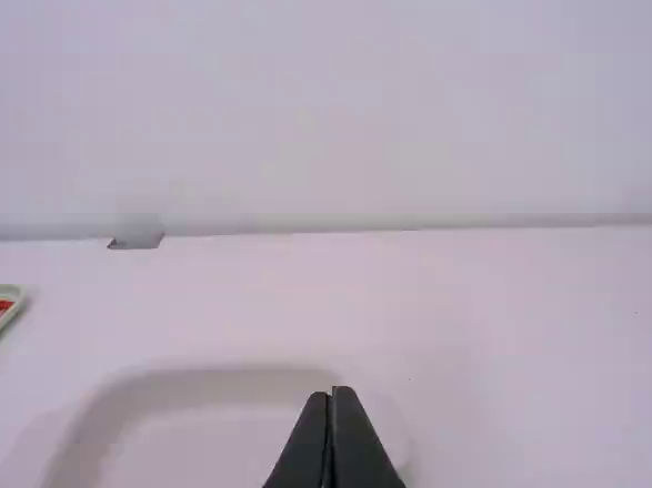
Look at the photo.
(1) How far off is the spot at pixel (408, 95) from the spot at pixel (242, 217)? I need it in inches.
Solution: It comes to 10.4 inches.
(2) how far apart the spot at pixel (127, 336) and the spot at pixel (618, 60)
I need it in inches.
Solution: Somewhere around 24.3 inches.
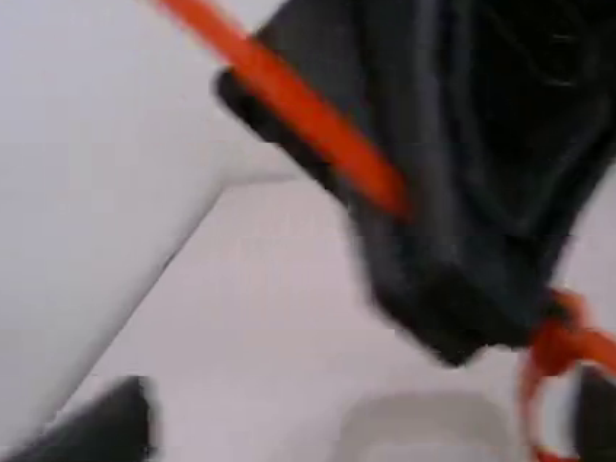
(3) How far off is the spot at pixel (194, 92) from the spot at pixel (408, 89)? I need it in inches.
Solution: It comes to 35.3 inches.
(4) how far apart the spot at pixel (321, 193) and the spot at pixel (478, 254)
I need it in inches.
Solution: Somewhere around 33.3 inches.
